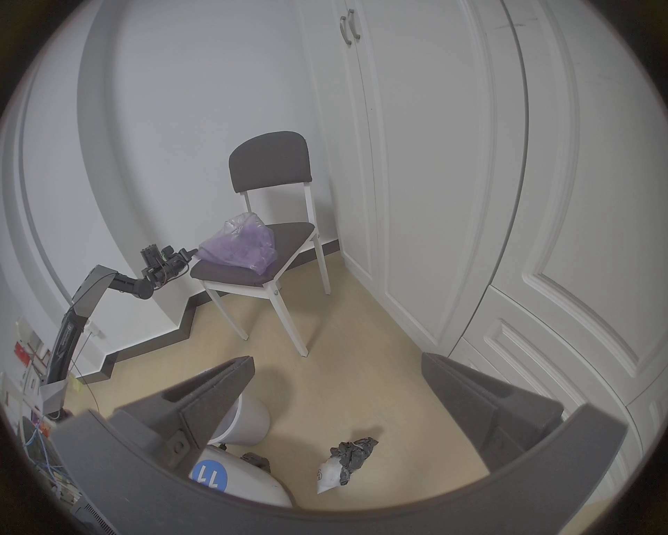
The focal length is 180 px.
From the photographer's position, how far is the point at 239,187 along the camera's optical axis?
2.276ft

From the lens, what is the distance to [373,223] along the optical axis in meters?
0.63

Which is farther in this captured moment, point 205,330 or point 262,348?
point 205,330

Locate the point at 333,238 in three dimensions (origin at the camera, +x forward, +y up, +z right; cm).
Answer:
(125.9, 21.1, -0.8)

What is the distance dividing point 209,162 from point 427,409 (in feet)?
4.66

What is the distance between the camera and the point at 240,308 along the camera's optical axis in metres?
0.99

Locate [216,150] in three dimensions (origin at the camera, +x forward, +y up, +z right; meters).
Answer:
(0.717, 0.603, -0.605)

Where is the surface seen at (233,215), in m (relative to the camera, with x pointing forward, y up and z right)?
(0.917, 0.302, -0.572)

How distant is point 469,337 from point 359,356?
1.391 ft

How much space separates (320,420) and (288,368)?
249 millimetres

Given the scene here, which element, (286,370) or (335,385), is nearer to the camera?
(335,385)

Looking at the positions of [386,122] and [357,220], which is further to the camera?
[357,220]

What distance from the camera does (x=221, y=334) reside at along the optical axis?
0.85m

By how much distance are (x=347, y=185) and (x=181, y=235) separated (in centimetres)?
95.4

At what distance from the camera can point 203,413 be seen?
4.5 cm

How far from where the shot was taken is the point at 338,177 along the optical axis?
2.392ft

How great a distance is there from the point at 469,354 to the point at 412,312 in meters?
0.24

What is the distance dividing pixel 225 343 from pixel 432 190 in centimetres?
105.3

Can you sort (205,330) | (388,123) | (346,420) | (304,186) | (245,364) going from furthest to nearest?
(205,330) > (304,186) > (346,420) > (388,123) > (245,364)

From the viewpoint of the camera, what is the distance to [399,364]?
24.10 inches

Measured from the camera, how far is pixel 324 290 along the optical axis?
1.02 meters

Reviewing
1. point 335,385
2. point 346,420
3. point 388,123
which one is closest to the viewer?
point 388,123

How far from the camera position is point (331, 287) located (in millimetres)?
1033
